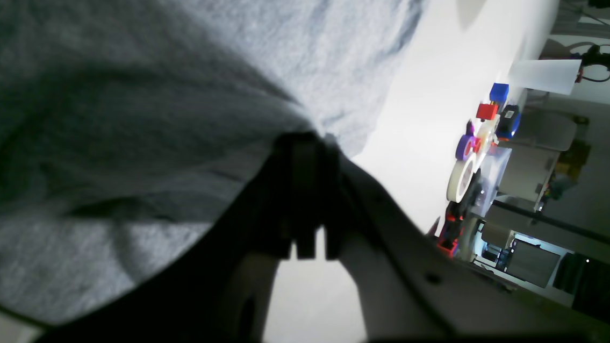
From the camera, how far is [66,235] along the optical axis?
115mm

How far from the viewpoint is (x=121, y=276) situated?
0.13 metres

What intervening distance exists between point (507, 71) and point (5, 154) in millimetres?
913

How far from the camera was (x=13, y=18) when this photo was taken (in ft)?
0.29

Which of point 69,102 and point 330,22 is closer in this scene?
point 69,102

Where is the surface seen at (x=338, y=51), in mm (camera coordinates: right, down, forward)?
(24, -84, 207)

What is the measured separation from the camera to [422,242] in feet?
0.22

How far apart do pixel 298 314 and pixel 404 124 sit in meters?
0.24

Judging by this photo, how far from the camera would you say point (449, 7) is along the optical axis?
34.6 cm

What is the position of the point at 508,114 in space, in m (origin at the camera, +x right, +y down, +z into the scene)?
(0.537, -0.150, 0.756)

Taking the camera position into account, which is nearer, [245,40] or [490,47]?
[245,40]

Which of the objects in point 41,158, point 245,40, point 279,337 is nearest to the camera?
point 41,158

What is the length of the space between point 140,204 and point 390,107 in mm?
254

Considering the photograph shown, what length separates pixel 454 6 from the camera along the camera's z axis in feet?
1.17

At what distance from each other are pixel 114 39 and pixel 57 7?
0.051 ft

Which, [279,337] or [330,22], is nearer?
[330,22]

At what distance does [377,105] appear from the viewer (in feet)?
0.87

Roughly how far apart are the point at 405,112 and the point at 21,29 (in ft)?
1.07

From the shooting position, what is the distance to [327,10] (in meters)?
0.19

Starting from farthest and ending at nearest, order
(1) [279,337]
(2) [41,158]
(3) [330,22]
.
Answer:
(1) [279,337]
(3) [330,22]
(2) [41,158]

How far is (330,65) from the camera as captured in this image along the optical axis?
0.20 metres

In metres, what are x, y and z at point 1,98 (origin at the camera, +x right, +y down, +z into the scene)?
(-0.092, -0.022, 0.092)
